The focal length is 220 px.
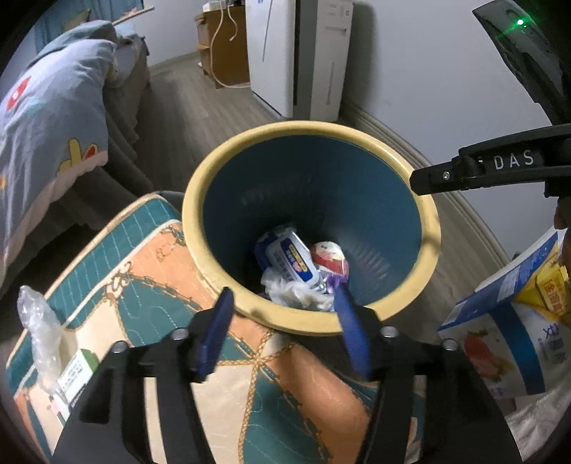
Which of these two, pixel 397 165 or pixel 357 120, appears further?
pixel 357 120

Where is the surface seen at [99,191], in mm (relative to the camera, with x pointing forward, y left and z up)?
(304, 361, 86)

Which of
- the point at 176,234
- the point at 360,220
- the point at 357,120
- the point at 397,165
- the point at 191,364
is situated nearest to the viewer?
the point at 191,364

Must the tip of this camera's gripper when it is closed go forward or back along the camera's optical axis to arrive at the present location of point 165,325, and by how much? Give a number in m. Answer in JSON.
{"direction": "forward", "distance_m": 0.030}

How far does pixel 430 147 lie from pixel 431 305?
45.0cm

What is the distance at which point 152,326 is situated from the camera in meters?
0.159

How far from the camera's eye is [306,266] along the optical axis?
1.181ft

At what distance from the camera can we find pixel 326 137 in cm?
27.4

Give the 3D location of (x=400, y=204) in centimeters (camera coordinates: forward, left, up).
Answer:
(24.3, -14.2, 3.9)

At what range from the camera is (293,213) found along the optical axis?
391 millimetres

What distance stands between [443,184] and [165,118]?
1133mm

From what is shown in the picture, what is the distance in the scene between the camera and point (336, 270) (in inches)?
15.62

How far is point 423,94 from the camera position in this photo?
43.9cm

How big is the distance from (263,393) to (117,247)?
0.215 meters

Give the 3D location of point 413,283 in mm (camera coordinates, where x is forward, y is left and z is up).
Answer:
(154, -104, -38)

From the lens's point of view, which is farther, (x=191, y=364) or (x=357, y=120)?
(x=357, y=120)

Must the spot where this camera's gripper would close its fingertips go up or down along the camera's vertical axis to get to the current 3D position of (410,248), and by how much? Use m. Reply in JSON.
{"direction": "up", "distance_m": 0.021}

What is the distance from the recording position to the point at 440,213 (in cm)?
53.7

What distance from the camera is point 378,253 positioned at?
31.9 cm

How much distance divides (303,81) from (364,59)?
0.248 m

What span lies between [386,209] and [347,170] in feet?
0.260

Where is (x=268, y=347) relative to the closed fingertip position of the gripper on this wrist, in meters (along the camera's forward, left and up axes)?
(0.023, 0.013, -0.051)

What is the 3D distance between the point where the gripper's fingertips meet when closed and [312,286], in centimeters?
23.1

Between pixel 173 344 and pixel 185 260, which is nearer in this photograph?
pixel 173 344

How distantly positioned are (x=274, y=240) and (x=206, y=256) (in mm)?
223

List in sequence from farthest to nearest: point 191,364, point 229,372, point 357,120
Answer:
1. point 357,120
2. point 229,372
3. point 191,364

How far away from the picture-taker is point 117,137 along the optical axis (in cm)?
36.6
